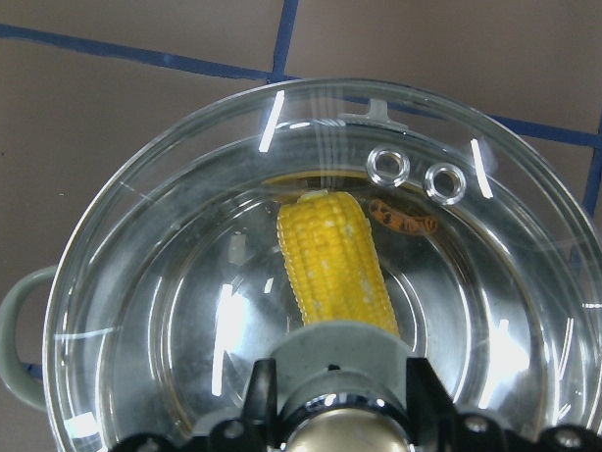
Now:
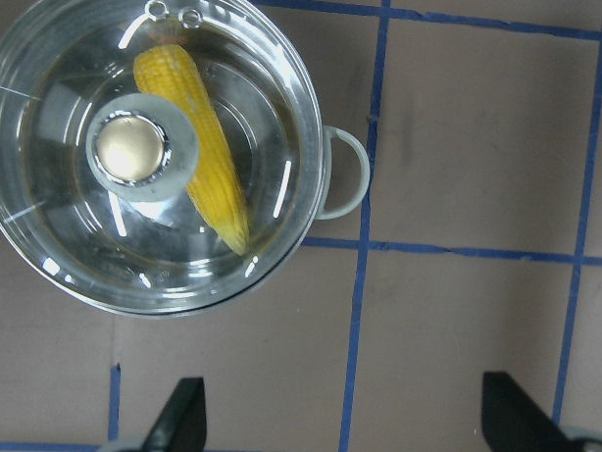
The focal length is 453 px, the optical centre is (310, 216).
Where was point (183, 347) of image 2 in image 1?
out of view
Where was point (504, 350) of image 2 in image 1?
out of view
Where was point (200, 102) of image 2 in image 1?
[375, 283]
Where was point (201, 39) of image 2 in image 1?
[392, 194]
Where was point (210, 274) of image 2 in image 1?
out of view
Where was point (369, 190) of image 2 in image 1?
hidden
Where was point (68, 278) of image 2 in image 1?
out of view
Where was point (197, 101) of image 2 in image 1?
[371, 282]
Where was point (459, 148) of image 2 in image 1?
out of view
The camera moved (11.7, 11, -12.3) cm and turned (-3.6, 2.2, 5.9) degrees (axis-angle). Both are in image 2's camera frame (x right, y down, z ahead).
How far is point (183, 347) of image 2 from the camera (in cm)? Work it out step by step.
Match in image 1: out of view, so can't triangulate
Depth ≈ 47.6 cm
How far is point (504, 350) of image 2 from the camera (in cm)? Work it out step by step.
Match in image 1: out of view, so can't triangulate
Depth ≈ 49.6 cm
